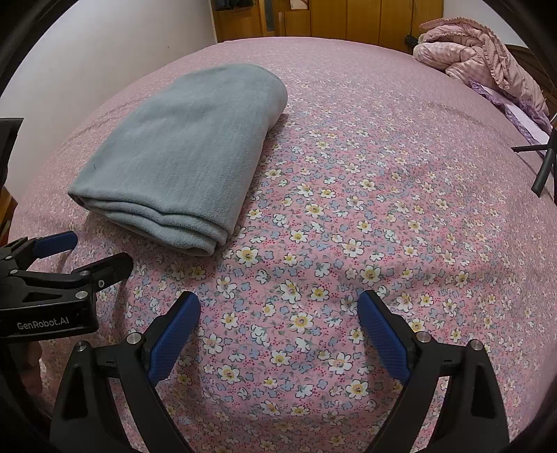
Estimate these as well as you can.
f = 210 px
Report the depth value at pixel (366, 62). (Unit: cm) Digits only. 38.4
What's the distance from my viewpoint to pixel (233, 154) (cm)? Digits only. 11.8
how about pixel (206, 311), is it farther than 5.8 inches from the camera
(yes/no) No
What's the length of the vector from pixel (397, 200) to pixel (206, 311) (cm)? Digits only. 14.0
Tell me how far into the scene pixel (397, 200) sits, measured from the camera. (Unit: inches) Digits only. 5.2
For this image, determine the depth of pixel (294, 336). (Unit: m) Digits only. 0.100
